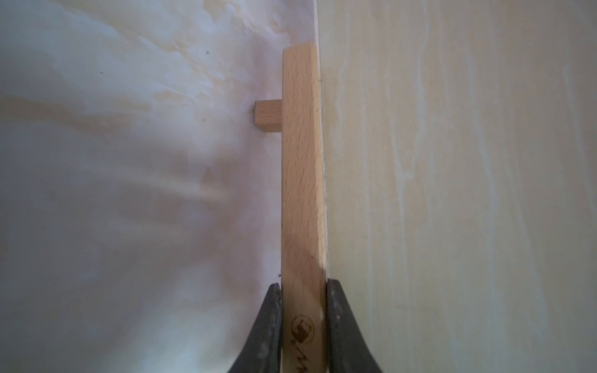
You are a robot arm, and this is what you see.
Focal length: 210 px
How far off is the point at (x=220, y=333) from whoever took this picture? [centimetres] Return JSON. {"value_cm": 11.4}
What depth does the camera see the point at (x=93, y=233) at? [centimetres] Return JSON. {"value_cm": 8.3}
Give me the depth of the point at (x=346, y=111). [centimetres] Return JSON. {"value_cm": 10.9}
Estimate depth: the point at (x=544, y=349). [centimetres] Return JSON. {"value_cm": 8.5}
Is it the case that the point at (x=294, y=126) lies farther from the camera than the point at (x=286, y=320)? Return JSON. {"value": true}
